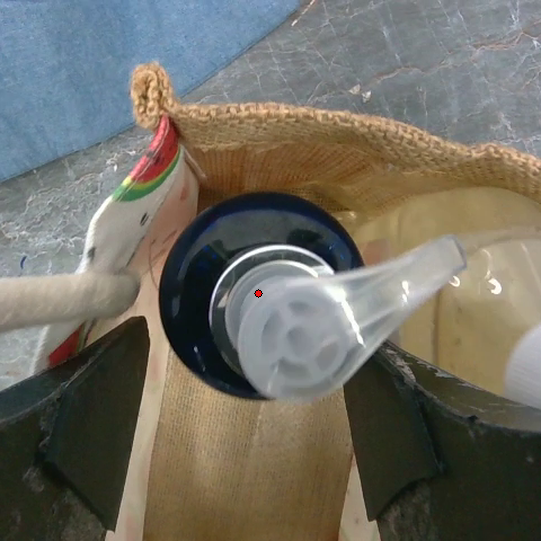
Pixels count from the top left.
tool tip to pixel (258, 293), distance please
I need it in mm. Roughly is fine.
about 74 millimeters
